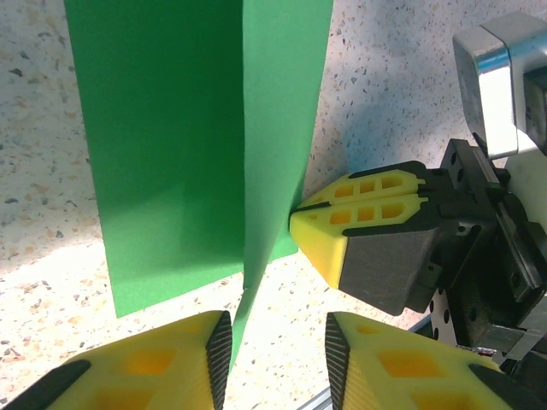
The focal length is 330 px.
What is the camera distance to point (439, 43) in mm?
220

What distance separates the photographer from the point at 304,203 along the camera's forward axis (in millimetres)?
174

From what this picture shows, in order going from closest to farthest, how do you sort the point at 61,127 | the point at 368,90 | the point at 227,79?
1. the point at 61,127
2. the point at 227,79
3. the point at 368,90

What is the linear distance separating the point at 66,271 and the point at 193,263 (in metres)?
0.049

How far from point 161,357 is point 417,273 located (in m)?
0.113

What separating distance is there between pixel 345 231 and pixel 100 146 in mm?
100

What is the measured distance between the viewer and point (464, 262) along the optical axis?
0.460ft

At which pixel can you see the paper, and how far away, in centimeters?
(162, 154), 12.3 centimeters

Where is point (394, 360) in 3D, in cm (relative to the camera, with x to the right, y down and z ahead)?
(2.5, 3.2, 6.9)

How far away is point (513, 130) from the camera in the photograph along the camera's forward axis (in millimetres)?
115

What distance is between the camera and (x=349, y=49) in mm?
168

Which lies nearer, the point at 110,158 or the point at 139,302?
the point at 110,158

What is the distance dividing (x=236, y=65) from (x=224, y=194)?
0.053m

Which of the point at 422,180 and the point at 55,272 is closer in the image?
the point at 55,272

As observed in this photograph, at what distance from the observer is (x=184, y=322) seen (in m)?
0.081

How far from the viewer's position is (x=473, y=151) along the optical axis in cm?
16.8

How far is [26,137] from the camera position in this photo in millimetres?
96

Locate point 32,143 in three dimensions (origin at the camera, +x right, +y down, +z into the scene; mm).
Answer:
(-71, -18, 97)
